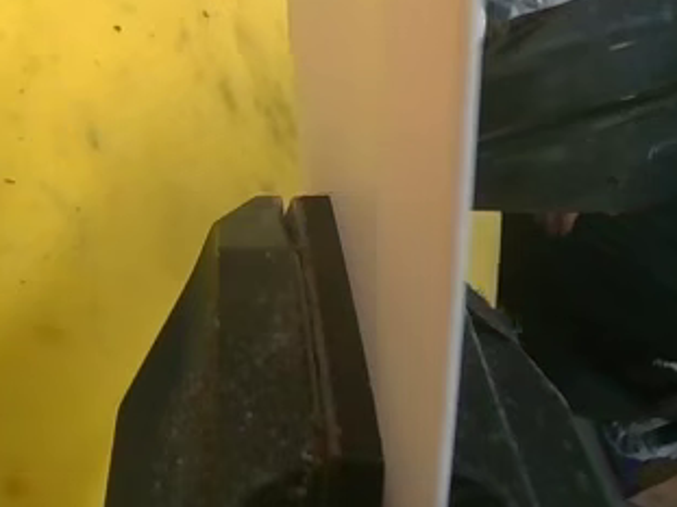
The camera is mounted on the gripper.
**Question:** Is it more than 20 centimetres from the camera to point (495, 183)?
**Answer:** no

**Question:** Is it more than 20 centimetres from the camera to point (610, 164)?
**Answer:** no

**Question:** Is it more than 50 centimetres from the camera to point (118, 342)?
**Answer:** no

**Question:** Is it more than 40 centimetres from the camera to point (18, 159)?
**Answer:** no

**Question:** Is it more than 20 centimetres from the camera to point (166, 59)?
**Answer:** yes

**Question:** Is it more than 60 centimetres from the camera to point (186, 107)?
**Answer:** no

